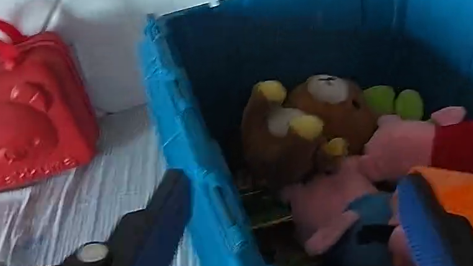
Q1. For the red plastic toy handbag near (11, 114) to end up at the blue plastic crate near (421, 24), does it shift right or left?
A1. Right.

Q2. Is the width of the brown plush teddy bear near (283, 142) too great for fingers that open to 5 centimetres? Yes or no?
A2. Yes.

Q3. in this photo, which way does the blue plastic crate near (421, 24) have to slide to end up at the brown plush teddy bear near (283, 142): right or left?
A3. Left.

Q4. Answer down or up: on screen, which way is the brown plush teddy bear near (283, 142) from the blue plastic crate near (421, 24)?
A4. Down.

Q5. The blue plastic crate near (421, 24) doesn't move. Which direction in the frame, up or down, does the red plastic toy handbag near (11, 114) have to travel to reach it?
A5. Up.

